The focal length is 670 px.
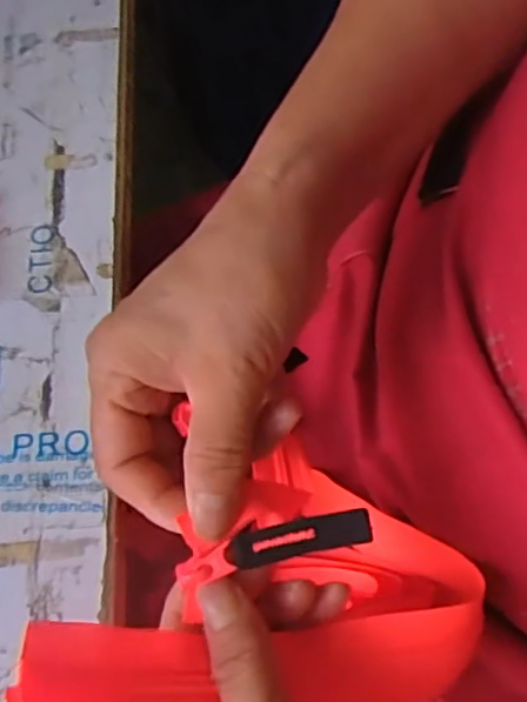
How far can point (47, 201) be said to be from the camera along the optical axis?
391mm

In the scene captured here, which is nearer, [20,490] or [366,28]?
[366,28]

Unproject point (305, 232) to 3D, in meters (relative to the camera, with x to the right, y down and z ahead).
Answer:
(0.015, -0.042, 0.238)

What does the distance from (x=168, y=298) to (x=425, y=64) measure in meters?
0.151

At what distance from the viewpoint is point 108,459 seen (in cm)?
23.9

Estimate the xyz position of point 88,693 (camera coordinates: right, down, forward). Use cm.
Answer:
(-5.2, 10.3, 19.9)

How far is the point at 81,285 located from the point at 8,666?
0.623 feet

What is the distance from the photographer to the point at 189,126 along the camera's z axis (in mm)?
841

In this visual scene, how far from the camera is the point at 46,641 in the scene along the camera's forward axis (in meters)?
0.205

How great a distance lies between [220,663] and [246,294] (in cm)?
12.1

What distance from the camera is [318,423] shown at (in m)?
0.414

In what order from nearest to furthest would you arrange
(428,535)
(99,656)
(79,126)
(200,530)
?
(99,656) < (200,530) < (428,535) < (79,126)

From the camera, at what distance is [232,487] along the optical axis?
0.752ft

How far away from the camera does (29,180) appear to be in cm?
39.7

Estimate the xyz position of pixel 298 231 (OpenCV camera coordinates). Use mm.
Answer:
(12, -42, 236)

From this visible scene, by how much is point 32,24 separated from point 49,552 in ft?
1.071

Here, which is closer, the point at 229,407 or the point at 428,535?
the point at 229,407

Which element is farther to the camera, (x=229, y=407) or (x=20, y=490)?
(x=20, y=490)

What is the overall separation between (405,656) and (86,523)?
0.161 m

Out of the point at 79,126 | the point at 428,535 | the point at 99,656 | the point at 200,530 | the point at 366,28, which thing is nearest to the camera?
the point at 99,656

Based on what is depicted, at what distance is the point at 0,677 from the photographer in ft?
0.968

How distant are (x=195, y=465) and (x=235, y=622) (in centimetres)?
5.3

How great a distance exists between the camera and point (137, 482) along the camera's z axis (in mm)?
240
